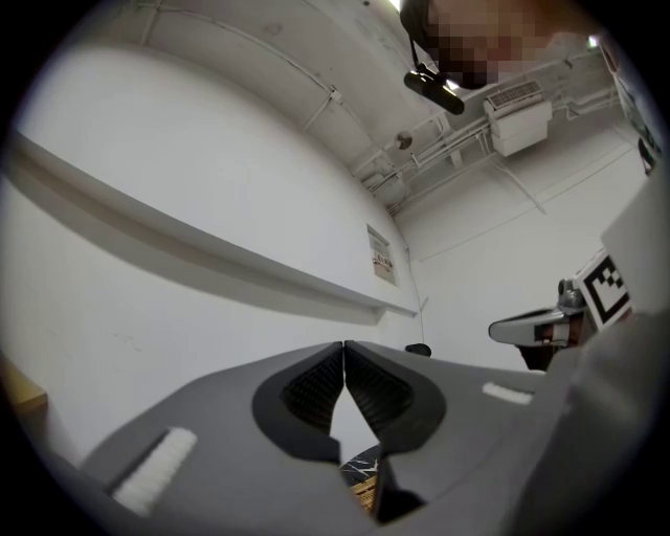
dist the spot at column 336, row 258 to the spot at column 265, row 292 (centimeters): 42.6
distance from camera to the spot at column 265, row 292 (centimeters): 68.9
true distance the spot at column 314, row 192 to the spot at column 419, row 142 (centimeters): 169.7
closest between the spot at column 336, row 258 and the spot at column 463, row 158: spot at column 336, row 258
